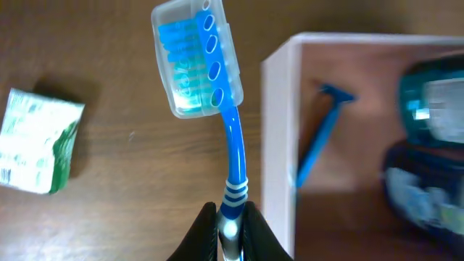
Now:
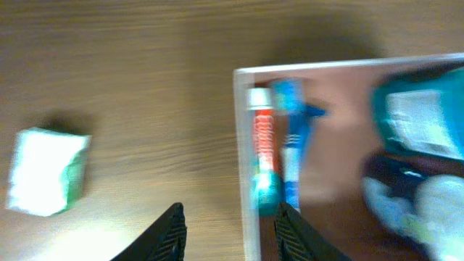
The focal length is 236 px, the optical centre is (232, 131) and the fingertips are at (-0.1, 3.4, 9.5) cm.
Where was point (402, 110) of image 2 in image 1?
[439, 97]
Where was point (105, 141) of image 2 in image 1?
[103, 113]
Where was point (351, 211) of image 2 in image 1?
[368, 202]
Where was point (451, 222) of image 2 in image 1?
out of view
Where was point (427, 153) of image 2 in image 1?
[462, 143]
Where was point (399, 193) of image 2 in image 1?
[434, 183]
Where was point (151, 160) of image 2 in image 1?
[157, 138]
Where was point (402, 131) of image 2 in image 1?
[437, 120]
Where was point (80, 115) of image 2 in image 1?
[75, 81]
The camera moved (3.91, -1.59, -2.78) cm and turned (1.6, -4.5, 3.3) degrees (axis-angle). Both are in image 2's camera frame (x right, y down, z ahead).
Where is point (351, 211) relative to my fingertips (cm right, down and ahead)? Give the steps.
Same point in image 1: (368, 202)
Lens distortion: small
Without the rotation = (368, 202) rotated by (-1.6, 4.5, -3.3) degrees = (400, 204)
Disparity in x = 400 - 351 = 49 px
Pixels from centre = 400 - 232 = 168 px
Depth = (focal length · move right - pixels from centre · move ahead) / disparity = (236 · 3.91 - 168 · (-2.78)) / 49 = (922.76 - (-467.04)) / 49 = 1389.8 / 49 = 28.4 cm
Right of the camera = (x - centre x) · depth / focal length = (351 - 232) · 28.4 / 236 = 14.3 cm
Down from the camera = (y - centre y) · depth / focal length = (211 - 131) · 28.4 / 236 = 9.6 cm
Offset = (right, down, depth) - fingertips = (14.3, 9.6, 28.4) - (-0.1, 3.4, 9.5) = (14.4, 6.2, 18.9) cm
Between the fingers? no
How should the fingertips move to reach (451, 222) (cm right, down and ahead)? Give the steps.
Same point in image 1: out of view, so can't triangulate
Depth by eye ≈ 16.6 cm
Right of the camera ≈ 15.6 cm
Down from the camera ≈ 6.5 cm
Offset = (right, down, depth) - fingertips = (15.6, 6.5, 16.6) - (-0.1, 3.4, 9.5) = (15.7, 3.1, 7.1) cm
Between the fingers? no
